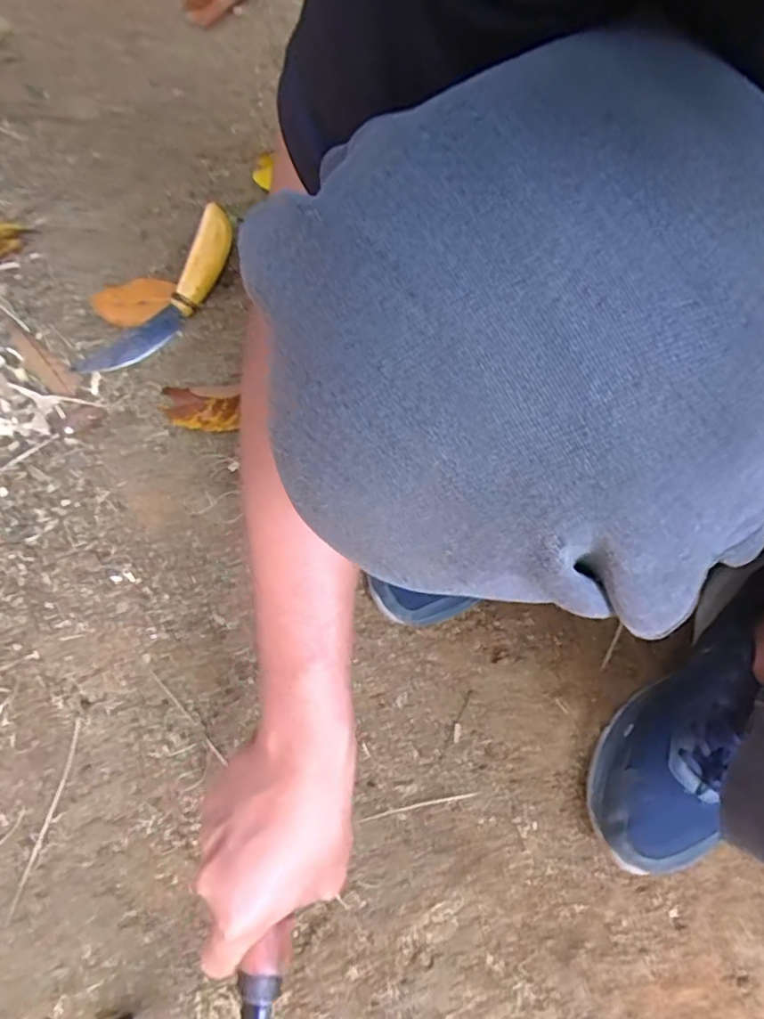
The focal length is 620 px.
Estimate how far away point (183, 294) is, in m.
0.60
